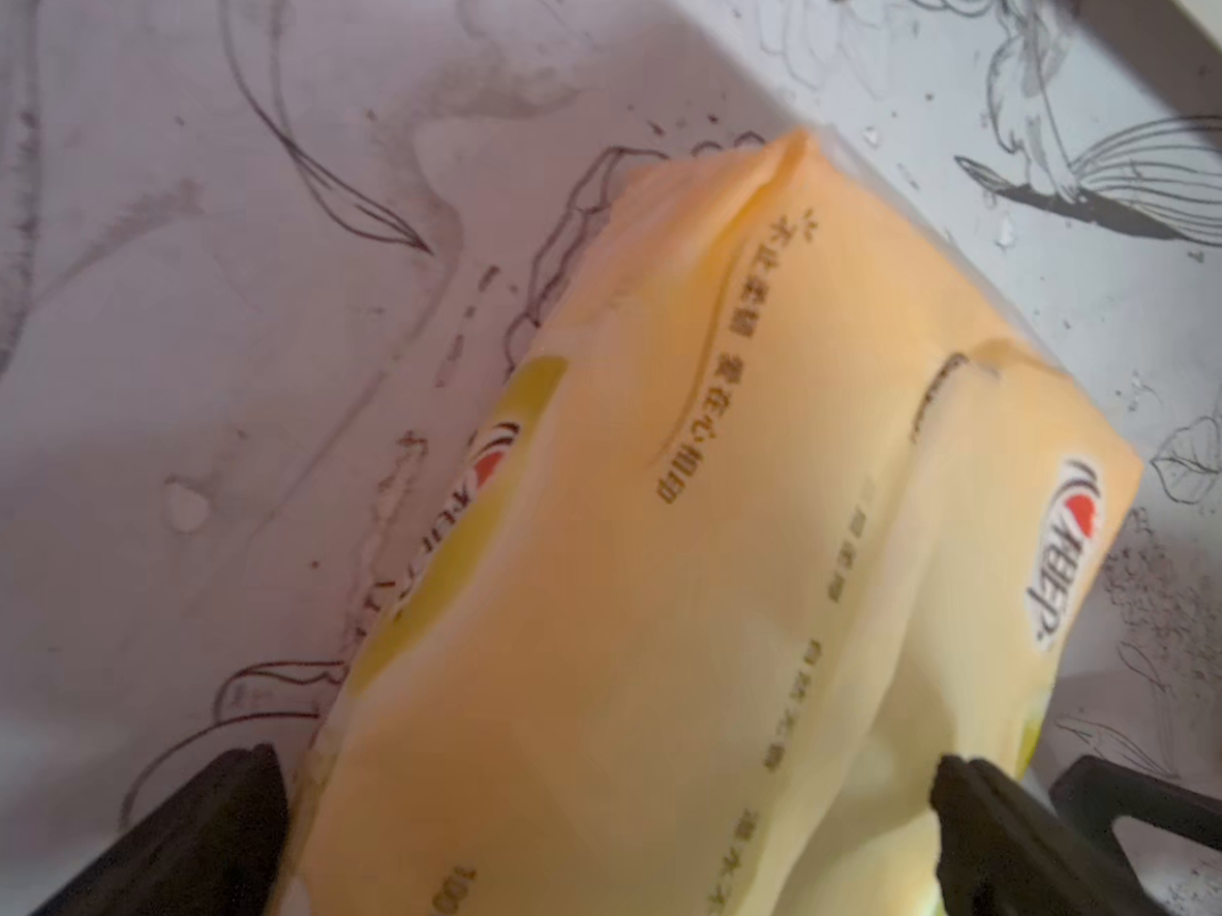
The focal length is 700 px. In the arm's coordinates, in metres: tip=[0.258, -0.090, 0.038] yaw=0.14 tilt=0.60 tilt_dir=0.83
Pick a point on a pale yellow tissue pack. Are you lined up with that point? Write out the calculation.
Pale yellow tissue pack: at (784, 509)
Where the gripper would land if it went straight down: (613, 793)
Gap right in the picture ≈ 0.015 m
Gap up in the picture ≈ 0.038 m
Picture right, in the arm's axes = (cos(yaw), sin(yaw)) = (cos(0.14), sin(0.14)) = (0.990, 0.140)
Picture up, in the arm's axes = (-sin(yaw), cos(yaw)) = (-0.140, 0.990)
Move = gap right × picture right + gap up × picture up = 0.015 × (0.990, 0.140) + 0.038 × (-0.140, 0.990) = (0.010, 0.040) m
New position = tip + move = (0.258, -0.090) + (0.010, 0.040) = (0.268, -0.050) m
Distance to move = √(0.010² + 0.040²) = 0.041 m
Lined up (within 0.02 m)? 0.041 ≥ 0.02, so no
